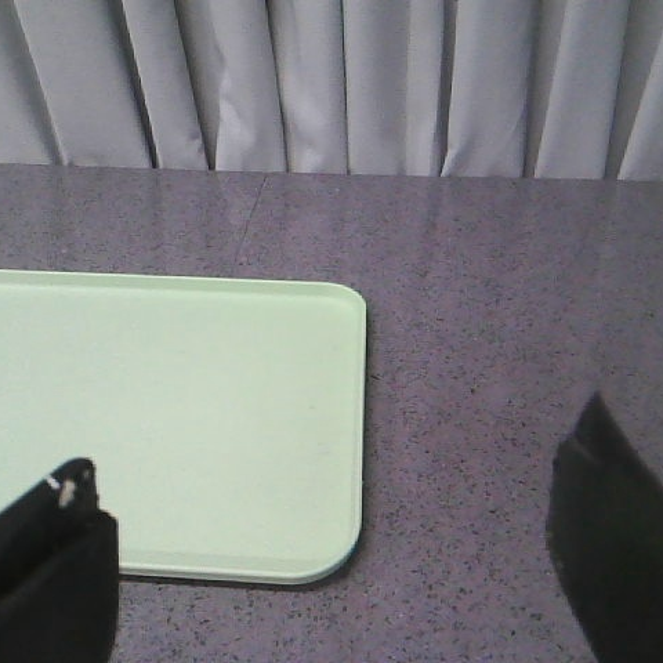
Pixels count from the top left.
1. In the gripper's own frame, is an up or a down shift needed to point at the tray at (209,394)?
Move down.
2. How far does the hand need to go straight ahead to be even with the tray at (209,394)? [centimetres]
About 29.6 cm, forward only.
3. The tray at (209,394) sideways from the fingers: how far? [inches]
Close to 2.9 in to the left.
